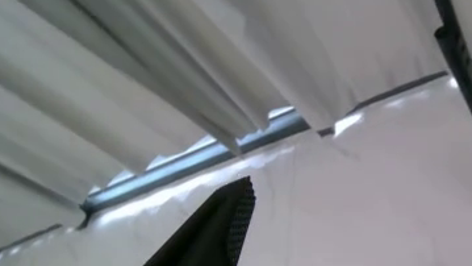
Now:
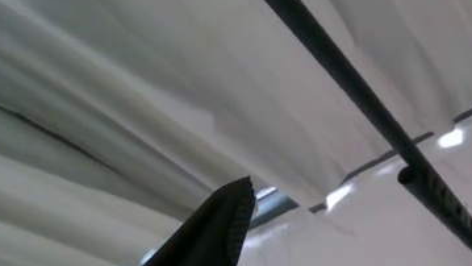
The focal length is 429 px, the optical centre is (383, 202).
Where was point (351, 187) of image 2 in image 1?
[360, 116]
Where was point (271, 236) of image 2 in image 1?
[277, 157]
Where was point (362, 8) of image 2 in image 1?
out of view
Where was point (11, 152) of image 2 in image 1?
[52, 15]
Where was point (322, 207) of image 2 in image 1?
[330, 132]
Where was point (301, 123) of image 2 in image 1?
[324, 42]
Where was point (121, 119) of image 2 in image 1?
[157, 6]
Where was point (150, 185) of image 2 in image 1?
[172, 80]
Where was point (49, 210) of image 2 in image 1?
[68, 96]
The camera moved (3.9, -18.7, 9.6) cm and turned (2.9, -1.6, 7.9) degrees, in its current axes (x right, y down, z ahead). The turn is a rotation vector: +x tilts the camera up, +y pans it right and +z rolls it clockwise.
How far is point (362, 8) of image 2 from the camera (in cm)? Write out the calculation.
Match in image 1: out of view, so can't triangulate
Depth ≈ 113.7 cm
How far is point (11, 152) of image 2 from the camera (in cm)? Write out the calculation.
Match in image 1: (52, 15)
Lens distortion: too large to triangulate
Depth ≈ 105.5 cm
